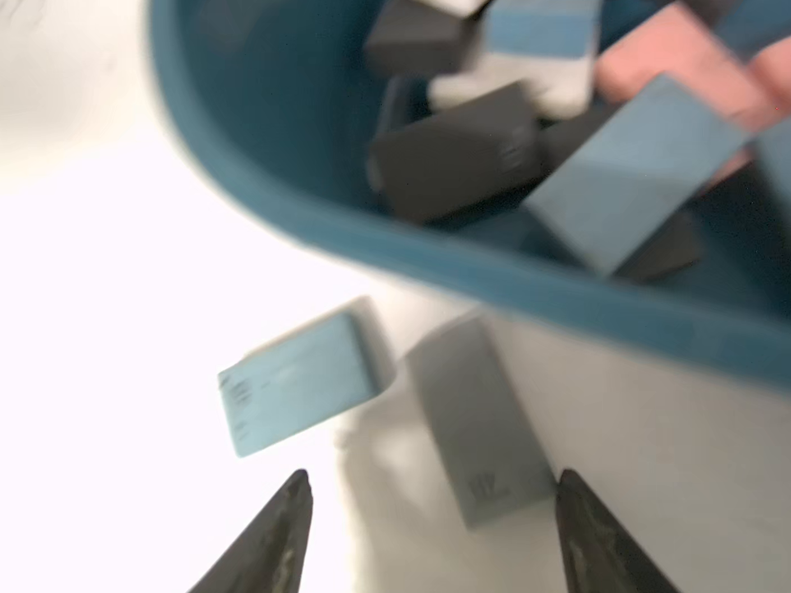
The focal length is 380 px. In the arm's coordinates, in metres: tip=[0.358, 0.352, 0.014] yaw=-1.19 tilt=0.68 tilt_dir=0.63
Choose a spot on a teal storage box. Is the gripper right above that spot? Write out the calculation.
Teal storage box: pixel (263, 15)
Where the gripper would land: (434, 483)
Error right in the image ≈ -0.029 m
Error up in the image ≈ 0.099 m
Image right, in the arm's axes = (cos(yaw), sin(yaw)) = (cos(-1.19), sin(-1.19)) = (0.372, -0.928)
Image up, in the arm's axes = (-sin(yaw), cos(yaw)) = (0.928, 0.372)
Move = error right × image right + error up × image up = -0.029 × (0.372, -0.928) + 0.099 × (0.928, 0.372) = (0.081, 0.064) m
Target = tip + move = (0.358, 0.352) + (0.081, 0.064) = (0.439, 0.416) m
Length of the move = √(0.081² + 0.064²) = 0.103 m
Lined up (within 0.02 m)? 0.103 ≥ 0.02, so no
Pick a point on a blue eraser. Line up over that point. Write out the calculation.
Blue eraser: pixel (540, 19)
Where the gripper would land: (434, 483)
Error right in the image ≈ 0.031 m
Error up in the image ≈ 0.104 m
Image right, in the arm's axes = (cos(yaw), sin(yaw)) = (cos(-1.19), sin(-1.19)) = (0.372, -0.928)
Image up, in the arm's axes = (-sin(yaw), cos(yaw)) = (0.928, 0.372)
Move = error right × image right + error up × image up = 0.031 × (0.372, -0.928) + 0.104 × (0.928, 0.372) = (0.108, 0.010) m
Target = tip + move = (0.358, 0.352) + (0.108, 0.010) = (0.466, 0.362) m
Length of the move = √(0.108² + 0.010²) = 0.108 m
Lined up to begin with (within 0.02 m)? 0.108 ≥ 0.02, so no
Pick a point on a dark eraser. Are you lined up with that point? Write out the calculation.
Dark eraser: pixel (465, 155)
Where the gripper would land: (434, 483)
Error right in the image ≈ 0.012 m
Error up in the image ≈ 0.080 m
Image right, in the arm's axes = (cos(yaw), sin(yaw)) = (cos(-1.19), sin(-1.19)) = (0.372, -0.928)
Image up, in the arm's axes = (-sin(yaw), cos(yaw)) = (0.928, 0.372)
Move = error right × image right + error up × image up = 0.012 × (0.372, -0.928) + 0.080 × (0.928, 0.372) = (0.079, 0.019) m
Target = tip + move = (0.358, 0.352) + (0.079, 0.019) = (0.437, 0.371) m
Length of the move = √(0.079² + 0.019²) = 0.081 m
Lined up (within 0.02 m)? 0.081 ≥ 0.02, so no
